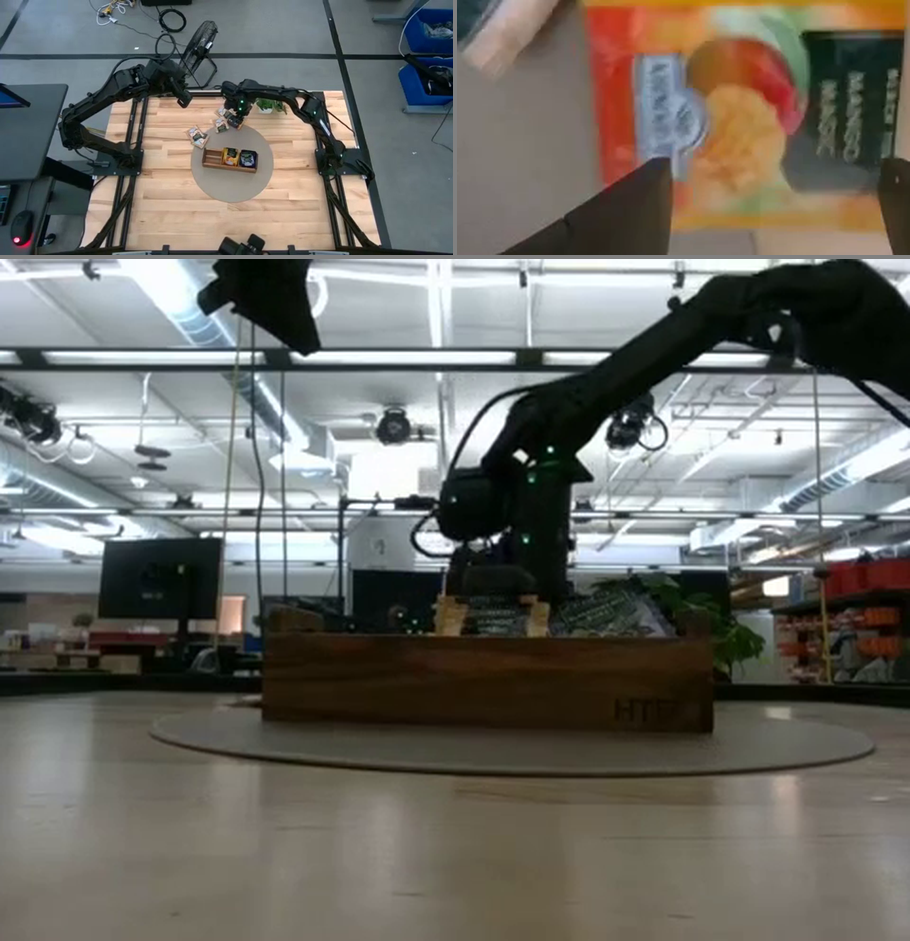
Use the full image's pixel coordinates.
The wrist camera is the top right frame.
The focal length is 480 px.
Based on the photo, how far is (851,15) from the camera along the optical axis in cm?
10.5

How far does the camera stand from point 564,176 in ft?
0.45

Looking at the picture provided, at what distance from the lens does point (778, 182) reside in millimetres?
122

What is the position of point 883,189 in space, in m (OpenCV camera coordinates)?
(0.045, 0.014, 0.103)

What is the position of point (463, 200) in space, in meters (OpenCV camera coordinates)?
(-0.062, 0.020, 0.144)

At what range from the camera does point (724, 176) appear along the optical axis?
122mm

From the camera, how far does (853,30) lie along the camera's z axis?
106 millimetres

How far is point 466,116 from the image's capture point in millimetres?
134

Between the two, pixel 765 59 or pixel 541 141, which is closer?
pixel 765 59

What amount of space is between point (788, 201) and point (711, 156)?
0.02m

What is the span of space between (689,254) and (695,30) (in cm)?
6.5

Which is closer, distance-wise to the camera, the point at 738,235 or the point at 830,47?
the point at 830,47

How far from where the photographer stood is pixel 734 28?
0.11 m

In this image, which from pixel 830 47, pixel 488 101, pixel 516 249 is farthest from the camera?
pixel 488 101

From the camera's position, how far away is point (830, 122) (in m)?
0.11

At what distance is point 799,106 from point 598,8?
0.05 m

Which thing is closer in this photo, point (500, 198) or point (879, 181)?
point (879, 181)

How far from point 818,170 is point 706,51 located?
0.136 ft

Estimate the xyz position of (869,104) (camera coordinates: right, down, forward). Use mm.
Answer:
(45, -5, 111)

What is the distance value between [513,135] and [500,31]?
0.03 m

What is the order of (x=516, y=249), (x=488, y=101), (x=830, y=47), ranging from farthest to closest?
(x=488, y=101) > (x=830, y=47) > (x=516, y=249)

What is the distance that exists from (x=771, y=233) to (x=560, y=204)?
0.06 metres

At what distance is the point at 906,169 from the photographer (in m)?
0.09
